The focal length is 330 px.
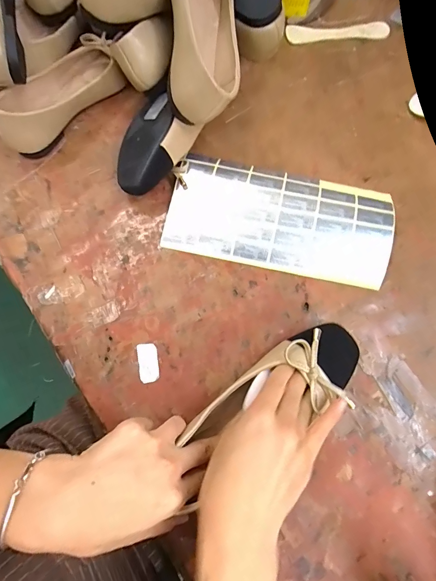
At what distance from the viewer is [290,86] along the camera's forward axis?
0.448m

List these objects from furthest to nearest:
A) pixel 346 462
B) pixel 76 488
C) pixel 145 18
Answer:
pixel 145 18
pixel 346 462
pixel 76 488

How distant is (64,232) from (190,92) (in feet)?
0.707

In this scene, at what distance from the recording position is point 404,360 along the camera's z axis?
0.344 meters

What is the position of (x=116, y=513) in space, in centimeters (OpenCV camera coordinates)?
(-7.0, 15.4, 22.7)

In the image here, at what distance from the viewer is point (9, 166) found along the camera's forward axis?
421 millimetres

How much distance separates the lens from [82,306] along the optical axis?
369 mm

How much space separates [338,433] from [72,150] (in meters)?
0.460

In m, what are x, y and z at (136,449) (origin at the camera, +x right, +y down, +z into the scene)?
(-0.061, 0.118, 0.246)

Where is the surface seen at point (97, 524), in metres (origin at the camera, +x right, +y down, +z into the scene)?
(-0.081, 0.158, 0.223)

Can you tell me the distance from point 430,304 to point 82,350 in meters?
0.381

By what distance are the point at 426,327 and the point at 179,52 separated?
0.387 m

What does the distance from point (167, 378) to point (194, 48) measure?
335 mm

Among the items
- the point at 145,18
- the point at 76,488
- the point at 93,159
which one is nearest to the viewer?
the point at 76,488

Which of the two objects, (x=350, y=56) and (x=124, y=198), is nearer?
(x=124, y=198)

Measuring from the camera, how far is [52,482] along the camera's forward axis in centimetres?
22.2

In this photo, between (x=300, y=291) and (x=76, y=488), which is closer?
(x=76, y=488)

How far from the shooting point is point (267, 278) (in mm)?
373

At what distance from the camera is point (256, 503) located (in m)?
0.225

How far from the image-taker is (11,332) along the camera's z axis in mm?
1072

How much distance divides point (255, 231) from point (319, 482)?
0.264 m

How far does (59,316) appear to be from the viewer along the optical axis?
1.198 ft
